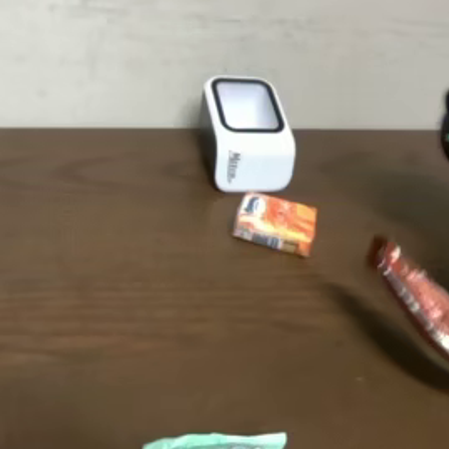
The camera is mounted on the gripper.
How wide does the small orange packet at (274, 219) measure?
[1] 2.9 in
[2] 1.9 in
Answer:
[1] 2.9 in
